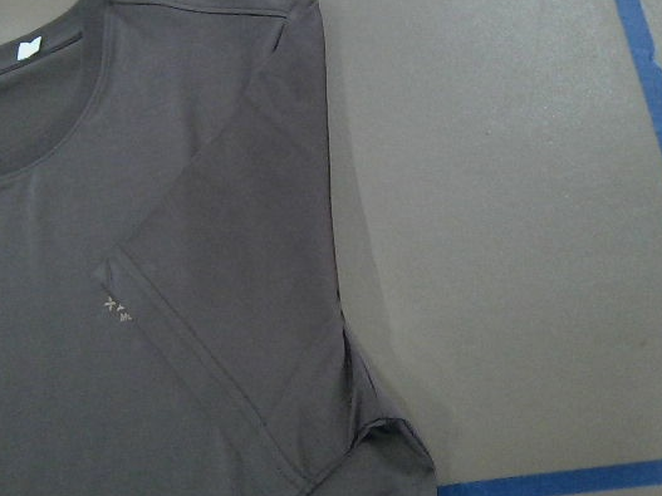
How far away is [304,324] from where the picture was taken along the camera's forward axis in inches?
11.66

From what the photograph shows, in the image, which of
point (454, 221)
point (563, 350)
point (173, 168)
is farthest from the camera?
point (173, 168)

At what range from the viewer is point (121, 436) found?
12.77 inches

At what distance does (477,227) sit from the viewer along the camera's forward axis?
27.8 cm

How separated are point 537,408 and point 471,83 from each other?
0.158 meters

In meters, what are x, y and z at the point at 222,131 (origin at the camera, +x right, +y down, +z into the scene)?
(-0.061, -0.066, 0.329)

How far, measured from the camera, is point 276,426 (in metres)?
0.296

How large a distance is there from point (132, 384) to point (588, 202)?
256 mm

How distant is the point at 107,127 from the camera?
0.356m

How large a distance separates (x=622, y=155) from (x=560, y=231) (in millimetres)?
44

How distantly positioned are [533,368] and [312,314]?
4.25 inches

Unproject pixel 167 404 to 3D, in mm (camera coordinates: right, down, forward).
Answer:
(-89, 85, 318)

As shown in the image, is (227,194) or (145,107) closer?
(227,194)

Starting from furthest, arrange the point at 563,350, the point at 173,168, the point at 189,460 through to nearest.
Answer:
the point at 173,168
the point at 189,460
the point at 563,350

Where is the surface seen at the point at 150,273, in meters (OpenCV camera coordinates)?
(-0.103, 0.014, 0.332)

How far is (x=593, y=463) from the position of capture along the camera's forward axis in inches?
9.86

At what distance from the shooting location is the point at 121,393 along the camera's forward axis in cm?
32.8

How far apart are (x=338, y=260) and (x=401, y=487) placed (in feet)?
0.368

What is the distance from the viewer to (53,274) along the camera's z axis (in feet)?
1.162

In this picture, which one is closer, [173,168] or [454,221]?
[454,221]

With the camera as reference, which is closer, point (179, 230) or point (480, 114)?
point (480, 114)

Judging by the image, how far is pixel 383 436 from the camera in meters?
0.277

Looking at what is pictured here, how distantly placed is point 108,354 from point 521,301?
228mm
